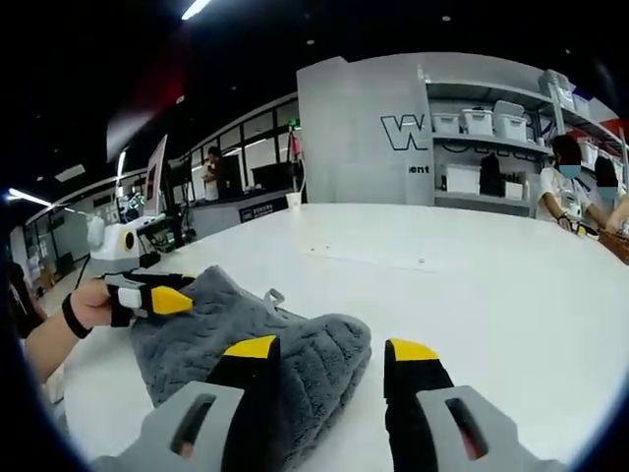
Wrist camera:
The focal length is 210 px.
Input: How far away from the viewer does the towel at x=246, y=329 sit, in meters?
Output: The camera is 0.156 m from the towel at x=246, y=329.
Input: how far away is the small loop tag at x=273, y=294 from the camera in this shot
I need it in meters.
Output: Depth: 0.228 m.
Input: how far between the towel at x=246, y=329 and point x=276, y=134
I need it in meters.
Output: 4.035 m or so.
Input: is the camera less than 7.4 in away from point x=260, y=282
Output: no
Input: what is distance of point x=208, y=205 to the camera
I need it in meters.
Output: The depth is 2.310 m.
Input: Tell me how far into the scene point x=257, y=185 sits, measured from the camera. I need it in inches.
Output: Around 120.6 in.
